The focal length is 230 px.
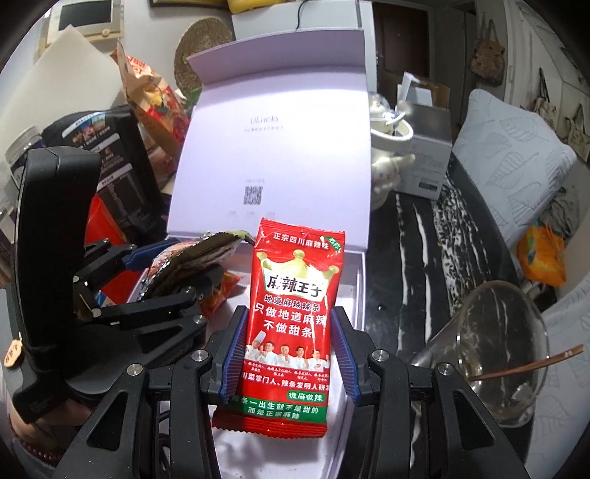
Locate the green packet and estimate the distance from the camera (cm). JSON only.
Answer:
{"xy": [191, 262], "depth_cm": 13.3}

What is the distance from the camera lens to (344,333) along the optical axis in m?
0.092

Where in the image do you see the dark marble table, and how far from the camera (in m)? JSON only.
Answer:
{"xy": [424, 251], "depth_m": 0.257}

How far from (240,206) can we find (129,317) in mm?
153

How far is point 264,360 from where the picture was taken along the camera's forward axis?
0.342ft

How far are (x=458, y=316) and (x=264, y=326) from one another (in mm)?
109

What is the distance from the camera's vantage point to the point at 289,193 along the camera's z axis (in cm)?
20.9

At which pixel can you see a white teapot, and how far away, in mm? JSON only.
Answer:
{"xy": [391, 155], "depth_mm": 225}

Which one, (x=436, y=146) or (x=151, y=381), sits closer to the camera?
(x=151, y=381)

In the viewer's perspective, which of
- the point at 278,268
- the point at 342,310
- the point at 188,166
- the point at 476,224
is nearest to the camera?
the point at 342,310

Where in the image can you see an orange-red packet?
(221, 291)

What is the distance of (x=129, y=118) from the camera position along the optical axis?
0.658 feet

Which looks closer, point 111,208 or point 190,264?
point 190,264

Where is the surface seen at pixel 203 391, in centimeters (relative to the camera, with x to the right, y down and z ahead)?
(-2.9, 4.6, 6.1)

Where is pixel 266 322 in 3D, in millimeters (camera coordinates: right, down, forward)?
(-13, 37, 115)

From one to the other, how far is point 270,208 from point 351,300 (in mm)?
122

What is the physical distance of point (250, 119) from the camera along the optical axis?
0.223 m

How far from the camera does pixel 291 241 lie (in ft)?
0.474

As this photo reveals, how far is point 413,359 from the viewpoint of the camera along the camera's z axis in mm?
171

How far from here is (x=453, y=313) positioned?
0.197m

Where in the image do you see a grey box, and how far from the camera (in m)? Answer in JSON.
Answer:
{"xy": [428, 162], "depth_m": 0.275}

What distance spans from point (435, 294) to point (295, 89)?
0.927 feet

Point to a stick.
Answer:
(528, 367)
